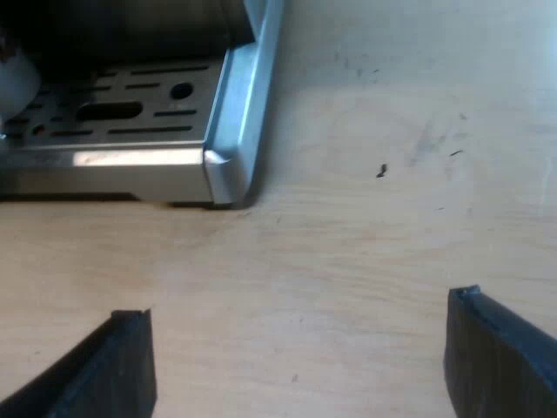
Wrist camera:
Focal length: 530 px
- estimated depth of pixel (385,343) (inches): 13
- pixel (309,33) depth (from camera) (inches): 20
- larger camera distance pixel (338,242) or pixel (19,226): pixel (19,226)
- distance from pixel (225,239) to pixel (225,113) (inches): 4
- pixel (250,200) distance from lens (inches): 16
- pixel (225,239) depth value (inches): 16
